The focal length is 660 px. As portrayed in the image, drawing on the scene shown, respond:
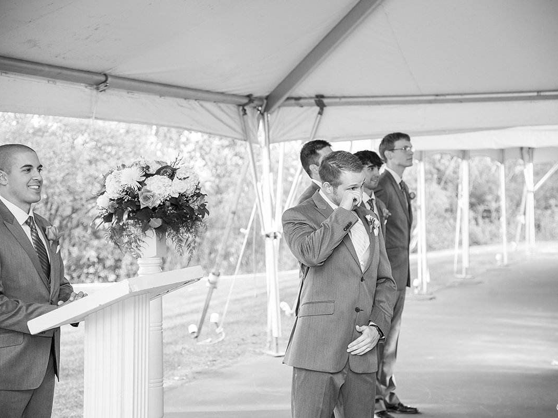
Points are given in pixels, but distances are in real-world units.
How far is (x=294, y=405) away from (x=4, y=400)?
1.33 meters

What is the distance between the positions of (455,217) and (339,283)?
31047mm

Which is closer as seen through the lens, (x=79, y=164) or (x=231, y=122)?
(x=231, y=122)

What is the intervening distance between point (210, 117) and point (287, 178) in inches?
506

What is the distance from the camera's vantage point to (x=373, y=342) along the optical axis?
10.5 ft

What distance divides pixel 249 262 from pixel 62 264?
14534 millimetres

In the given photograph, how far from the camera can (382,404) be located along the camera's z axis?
5.54 m

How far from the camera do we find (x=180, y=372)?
24.8 ft

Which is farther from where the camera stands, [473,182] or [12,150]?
[473,182]

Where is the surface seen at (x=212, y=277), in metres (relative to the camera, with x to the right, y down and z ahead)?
(-0.80, 0.82, 7.89)

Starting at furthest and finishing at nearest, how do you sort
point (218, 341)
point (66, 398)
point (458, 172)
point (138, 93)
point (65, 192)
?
point (458, 172), point (65, 192), point (218, 341), point (66, 398), point (138, 93)

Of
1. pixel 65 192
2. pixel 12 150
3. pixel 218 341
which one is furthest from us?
pixel 65 192

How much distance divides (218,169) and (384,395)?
1270 cm

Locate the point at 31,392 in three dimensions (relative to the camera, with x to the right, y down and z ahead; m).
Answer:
(-1.11, 0.82, 2.98)

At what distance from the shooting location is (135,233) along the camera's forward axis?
13.6 feet

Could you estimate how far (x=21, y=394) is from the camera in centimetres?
294

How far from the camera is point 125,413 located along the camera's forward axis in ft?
8.24

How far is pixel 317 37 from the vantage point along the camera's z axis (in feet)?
18.4

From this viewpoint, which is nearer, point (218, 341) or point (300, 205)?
point (300, 205)

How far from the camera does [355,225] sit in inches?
131

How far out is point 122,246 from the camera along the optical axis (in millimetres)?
4233

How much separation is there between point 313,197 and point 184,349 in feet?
19.4

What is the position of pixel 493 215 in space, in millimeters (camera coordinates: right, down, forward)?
(12314, 346, 37805)
